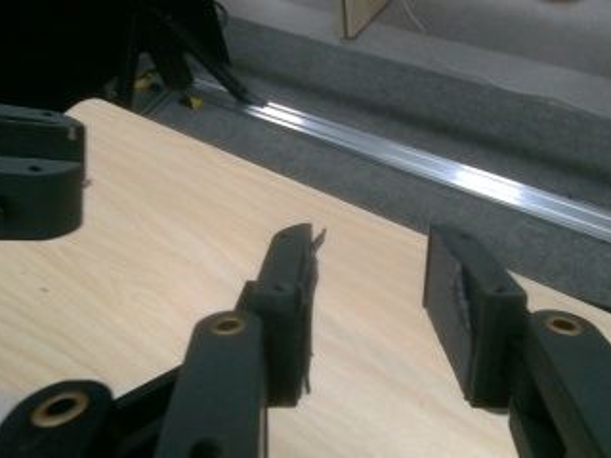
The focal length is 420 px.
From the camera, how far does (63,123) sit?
0.505 ft

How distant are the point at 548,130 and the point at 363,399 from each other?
1236 mm

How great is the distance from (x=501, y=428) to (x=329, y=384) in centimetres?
11.7

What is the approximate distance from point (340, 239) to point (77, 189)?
247 mm

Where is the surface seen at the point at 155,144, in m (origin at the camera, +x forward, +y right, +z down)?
(0.467, -0.164, -0.094)

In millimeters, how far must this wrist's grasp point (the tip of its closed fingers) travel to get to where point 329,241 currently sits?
252

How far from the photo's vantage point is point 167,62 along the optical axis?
1437 millimetres

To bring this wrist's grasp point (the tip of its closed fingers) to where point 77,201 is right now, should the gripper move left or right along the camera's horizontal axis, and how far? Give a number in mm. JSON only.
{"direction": "left", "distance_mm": 91}

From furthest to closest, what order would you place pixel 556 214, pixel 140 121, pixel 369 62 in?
1. pixel 369 62
2. pixel 556 214
3. pixel 140 121

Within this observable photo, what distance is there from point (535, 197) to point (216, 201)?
38.18 inches

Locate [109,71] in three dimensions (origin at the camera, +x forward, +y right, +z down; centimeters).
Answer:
(133.8, -61.2, -49.5)

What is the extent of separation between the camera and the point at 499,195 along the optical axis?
109.3 cm

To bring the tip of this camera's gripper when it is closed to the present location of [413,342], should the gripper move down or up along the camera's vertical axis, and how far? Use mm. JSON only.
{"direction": "down", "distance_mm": 77}

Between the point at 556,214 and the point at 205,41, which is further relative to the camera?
the point at 205,41

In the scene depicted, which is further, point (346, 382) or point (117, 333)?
point (117, 333)

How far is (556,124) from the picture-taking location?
122.2 centimetres

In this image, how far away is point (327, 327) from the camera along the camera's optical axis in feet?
1.048

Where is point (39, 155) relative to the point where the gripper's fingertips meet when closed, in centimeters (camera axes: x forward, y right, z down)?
(4.0, -11.0, -3.2)

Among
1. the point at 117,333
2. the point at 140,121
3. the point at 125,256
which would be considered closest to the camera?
the point at 117,333

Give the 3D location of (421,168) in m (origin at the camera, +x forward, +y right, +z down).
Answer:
(1.178, 0.334, -0.173)

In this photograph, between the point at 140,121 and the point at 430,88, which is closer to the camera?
the point at 140,121

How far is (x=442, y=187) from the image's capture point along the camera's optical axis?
45.35 inches

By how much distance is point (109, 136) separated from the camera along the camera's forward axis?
1.594ft

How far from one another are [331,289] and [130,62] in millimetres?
1316

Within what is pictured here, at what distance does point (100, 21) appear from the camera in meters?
1.236

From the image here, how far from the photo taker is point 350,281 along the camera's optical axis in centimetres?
33.8

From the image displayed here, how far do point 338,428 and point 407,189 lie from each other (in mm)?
957
